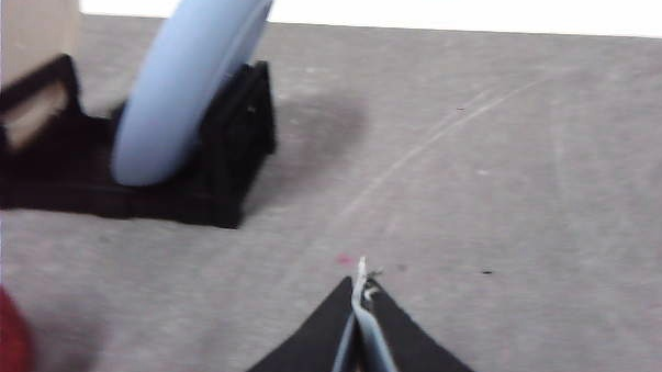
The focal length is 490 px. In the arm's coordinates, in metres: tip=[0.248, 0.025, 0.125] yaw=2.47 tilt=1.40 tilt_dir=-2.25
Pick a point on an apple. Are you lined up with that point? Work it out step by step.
Apple: at (12, 361)
Going straight down, the gripper lands: below the picture
Error right in the picture ≈ -0.154 m
Error up in the picture ≈ 0.051 m
Picture right, in the arm's axes = (cos(yaw), sin(yaw)) = (cos(2.47), sin(2.47)) = (-0.783, 0.622)
Picture up, in the arm's axes = (-sin(yaw), cos(yaw)) = (-0.622, -0.783)
Move = error right × picture right + error up × picture up = -0.154 × (-0.783, 0.622) + 0.051 × (-0.622, -0.783) = (0.089, -0.136) m
Goal = tip + move = (0.248, 0.025) + (0.089, -0.136) = (0.337, -0.111) m
Length of the move = √(0.089² + (-0.136)²) = 0.163 m
Lined up (within 0.02 m)? 0.163 ≥ 0.02, so no
